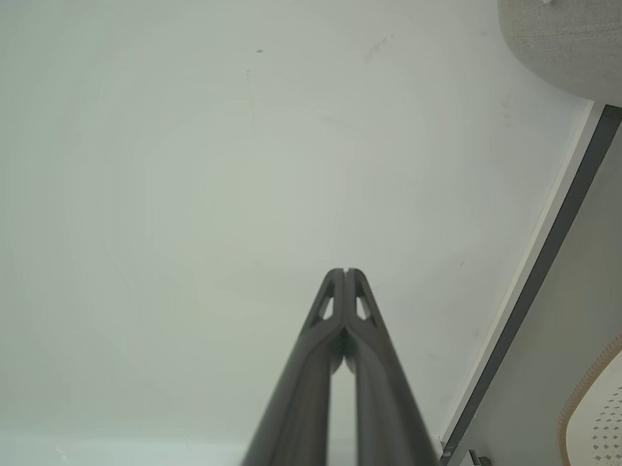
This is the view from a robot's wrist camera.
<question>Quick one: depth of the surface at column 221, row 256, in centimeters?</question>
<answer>63.4</answer>
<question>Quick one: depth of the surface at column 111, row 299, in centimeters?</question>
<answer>68.9</answer>
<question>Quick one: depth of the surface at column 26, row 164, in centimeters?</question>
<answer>55.9</answer>
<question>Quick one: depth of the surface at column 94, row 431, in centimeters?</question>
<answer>91.2</answer>
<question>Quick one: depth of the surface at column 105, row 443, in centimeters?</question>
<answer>94.4</answer>
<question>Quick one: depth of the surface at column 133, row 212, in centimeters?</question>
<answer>59.7</answer>
